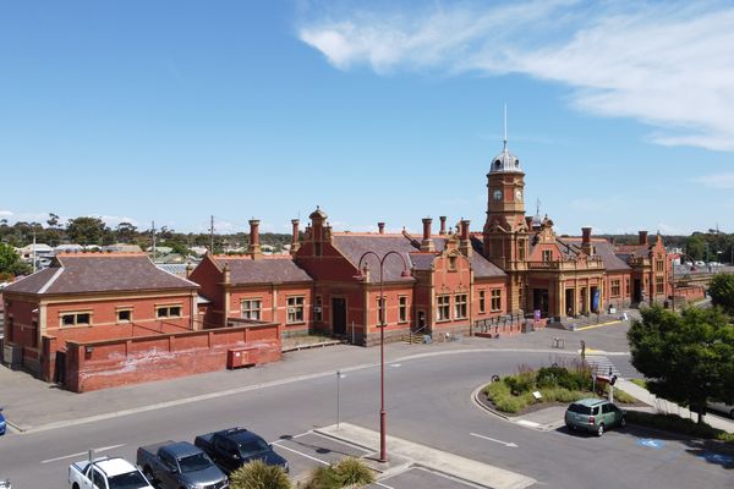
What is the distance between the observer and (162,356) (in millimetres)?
34500

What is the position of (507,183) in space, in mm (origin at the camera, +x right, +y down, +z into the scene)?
(13491, -5832, 58969)

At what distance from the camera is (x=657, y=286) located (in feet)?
252

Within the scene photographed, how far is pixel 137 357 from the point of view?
110ft

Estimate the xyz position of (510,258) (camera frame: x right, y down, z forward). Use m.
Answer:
(13.70, 1.34, 58.38)

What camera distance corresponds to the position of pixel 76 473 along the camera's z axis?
18.1 meters

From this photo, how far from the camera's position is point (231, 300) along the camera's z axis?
149 feet

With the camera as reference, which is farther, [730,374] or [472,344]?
[472,344]

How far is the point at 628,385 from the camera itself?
35750mm

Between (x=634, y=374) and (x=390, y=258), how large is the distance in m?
20.5

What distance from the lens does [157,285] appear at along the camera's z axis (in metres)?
40.3

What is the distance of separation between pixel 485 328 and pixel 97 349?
3287 cm

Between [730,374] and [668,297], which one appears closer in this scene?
[730,374]

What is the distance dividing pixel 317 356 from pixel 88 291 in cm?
1502

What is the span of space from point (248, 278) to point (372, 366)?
44.0 feet

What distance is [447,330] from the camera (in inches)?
1981

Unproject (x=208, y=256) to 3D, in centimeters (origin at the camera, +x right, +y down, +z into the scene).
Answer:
(-1214, 89, 4691)

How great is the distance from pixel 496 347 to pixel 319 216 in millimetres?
17427

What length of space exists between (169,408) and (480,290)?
33088 millimetres

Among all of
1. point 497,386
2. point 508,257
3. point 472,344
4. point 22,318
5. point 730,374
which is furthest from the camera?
point 508,257

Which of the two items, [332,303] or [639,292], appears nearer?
[332,303]

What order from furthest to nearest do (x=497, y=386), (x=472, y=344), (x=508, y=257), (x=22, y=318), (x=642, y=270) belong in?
(x=642, y=270) → (x=508, y=257) → (x=472, y=344) → (x=22, y=318) → (x=497, y=386)

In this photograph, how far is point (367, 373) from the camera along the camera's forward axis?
36562 mm
